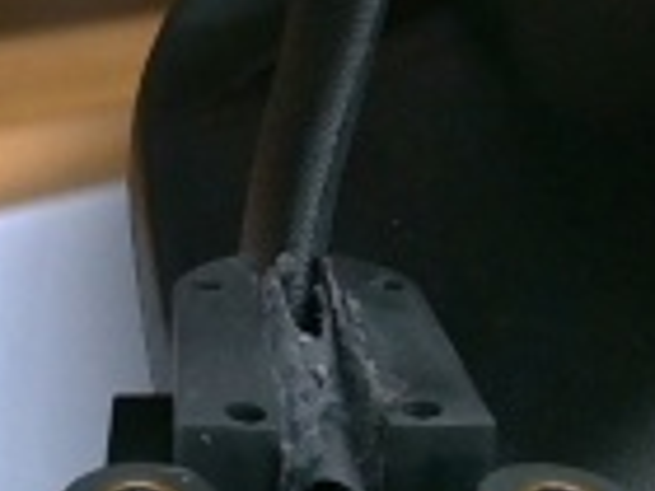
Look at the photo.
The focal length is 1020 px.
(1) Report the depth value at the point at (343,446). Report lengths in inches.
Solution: 3.3 in
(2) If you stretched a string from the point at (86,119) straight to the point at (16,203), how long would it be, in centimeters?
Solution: 3.4 cm
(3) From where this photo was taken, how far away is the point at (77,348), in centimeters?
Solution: 22.9 cm
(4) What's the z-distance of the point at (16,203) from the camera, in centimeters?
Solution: 25.7 cm
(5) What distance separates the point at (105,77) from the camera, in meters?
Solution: 0.300 m
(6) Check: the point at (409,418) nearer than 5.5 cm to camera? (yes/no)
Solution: no
